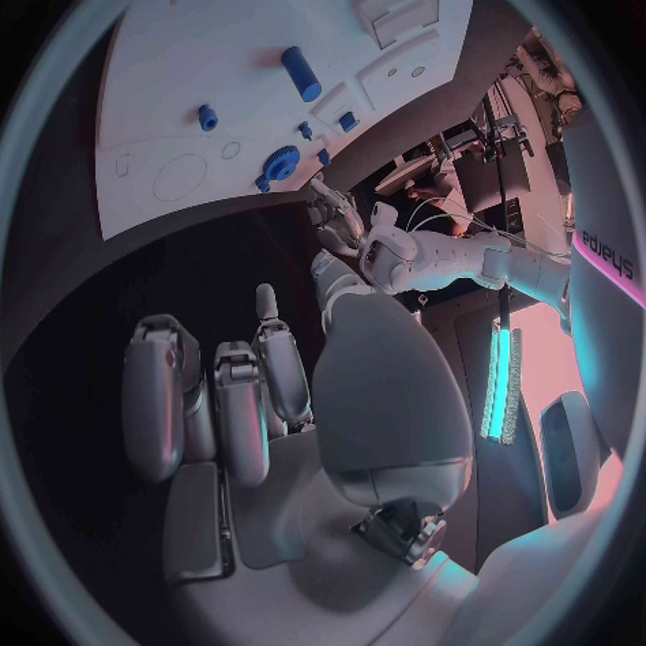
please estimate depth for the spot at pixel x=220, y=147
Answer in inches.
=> ~5.7 in
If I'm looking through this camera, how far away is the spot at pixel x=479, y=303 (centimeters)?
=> ~186.3 cm
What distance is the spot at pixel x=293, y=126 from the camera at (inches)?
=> ~7.3 in
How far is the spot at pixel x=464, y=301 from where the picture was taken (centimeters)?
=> ~206.3 cm
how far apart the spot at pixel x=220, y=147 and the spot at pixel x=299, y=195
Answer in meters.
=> ~0.340 m
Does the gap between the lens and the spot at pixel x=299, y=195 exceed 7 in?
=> yes
